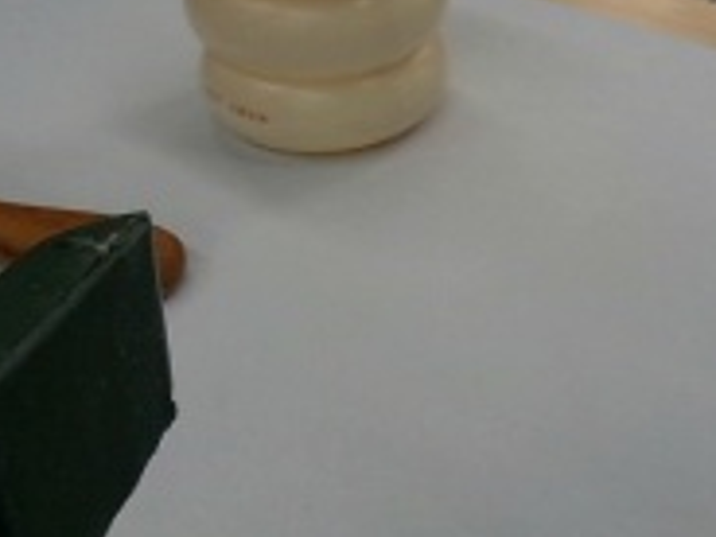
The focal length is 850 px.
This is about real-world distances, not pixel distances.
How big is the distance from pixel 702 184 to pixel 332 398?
16.9 cm

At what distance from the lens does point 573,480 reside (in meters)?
0.217

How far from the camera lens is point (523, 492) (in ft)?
0.706

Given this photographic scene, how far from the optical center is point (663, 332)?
0.836 ft

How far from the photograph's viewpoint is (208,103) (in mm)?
351

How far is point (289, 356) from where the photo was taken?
259 mm

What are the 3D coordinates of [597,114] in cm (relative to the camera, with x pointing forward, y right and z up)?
(35.8, 10.4, 6.6)

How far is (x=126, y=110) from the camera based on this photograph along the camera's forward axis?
37.9cm

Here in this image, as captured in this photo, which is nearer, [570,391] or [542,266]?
[570,391]

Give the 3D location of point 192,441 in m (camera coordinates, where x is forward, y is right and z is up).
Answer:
(0.237, -0.045, -0.048)

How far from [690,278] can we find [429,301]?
87 millimetres

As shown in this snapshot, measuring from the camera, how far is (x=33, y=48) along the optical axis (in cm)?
43.0

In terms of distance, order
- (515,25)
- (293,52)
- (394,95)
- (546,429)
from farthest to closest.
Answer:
1. (515,25)
2. (394,95)
3. (293,52)
4. (546,429)

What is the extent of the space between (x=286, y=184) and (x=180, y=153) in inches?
2.01

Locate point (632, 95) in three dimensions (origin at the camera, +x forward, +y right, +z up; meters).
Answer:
(0.368, 0.123, 0.077)

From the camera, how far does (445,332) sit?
0.262 metres

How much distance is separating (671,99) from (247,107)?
18.4 centimetres

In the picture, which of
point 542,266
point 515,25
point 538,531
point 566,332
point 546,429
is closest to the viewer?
point 538,531

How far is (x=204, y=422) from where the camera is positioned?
242 millimetres

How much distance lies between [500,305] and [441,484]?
0.071 metres

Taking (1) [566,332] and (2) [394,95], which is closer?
(1) [566,332]

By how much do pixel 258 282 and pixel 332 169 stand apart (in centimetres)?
6.9

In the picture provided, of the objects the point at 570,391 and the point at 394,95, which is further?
the point at 394,95
